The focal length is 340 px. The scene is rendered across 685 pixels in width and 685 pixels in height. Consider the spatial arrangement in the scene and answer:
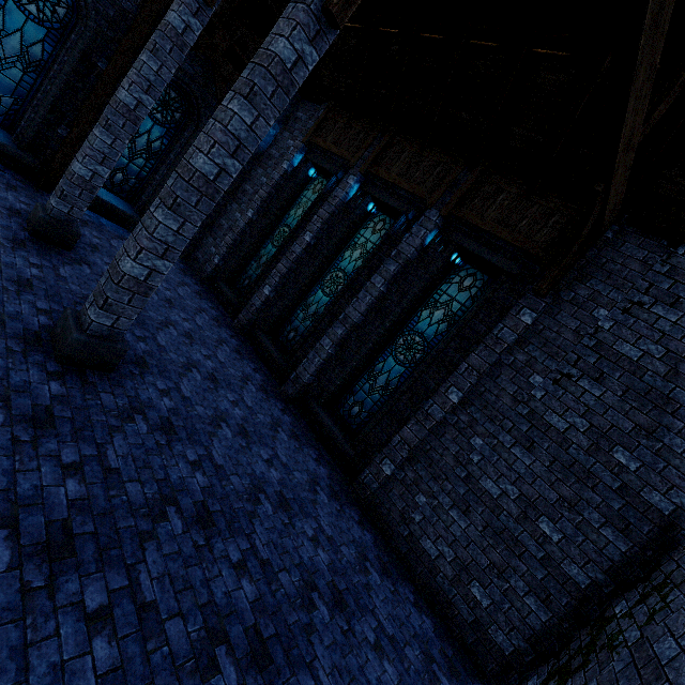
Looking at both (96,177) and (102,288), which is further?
(96,177)

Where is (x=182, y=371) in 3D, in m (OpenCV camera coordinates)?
(-3.04, 0.56, 6.50)

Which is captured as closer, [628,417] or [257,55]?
[257,55]

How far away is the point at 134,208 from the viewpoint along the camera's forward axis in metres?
11.0

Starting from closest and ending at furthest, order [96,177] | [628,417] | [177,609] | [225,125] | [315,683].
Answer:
1. [177,609]
2. [315,683]
3. [225,125]
4. [628,417]
5. [96,177]

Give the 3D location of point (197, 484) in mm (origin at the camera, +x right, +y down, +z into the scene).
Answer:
(-1920, 1878, 4535)

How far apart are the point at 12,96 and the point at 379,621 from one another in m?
13.5

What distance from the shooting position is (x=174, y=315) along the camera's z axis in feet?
27.3

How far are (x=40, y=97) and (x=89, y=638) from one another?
11274 mm

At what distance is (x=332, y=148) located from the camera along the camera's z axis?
10227mm

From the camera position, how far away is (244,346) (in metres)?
9.80

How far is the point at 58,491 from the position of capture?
3.30 metres

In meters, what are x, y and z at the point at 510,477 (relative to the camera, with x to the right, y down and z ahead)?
(2.82, 2.28, 5.76)

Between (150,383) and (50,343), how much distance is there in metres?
1.40

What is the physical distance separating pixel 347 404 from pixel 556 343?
4.51m

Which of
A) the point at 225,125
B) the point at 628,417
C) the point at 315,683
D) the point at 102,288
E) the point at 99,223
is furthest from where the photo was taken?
the point at 99,223

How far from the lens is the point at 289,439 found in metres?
7.19

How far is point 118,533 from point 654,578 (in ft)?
20.3

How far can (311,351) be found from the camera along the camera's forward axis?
856cm

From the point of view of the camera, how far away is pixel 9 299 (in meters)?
4.95

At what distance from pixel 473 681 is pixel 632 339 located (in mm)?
5703

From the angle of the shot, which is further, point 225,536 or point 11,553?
point 225,536

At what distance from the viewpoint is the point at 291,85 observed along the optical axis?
14.1 feet
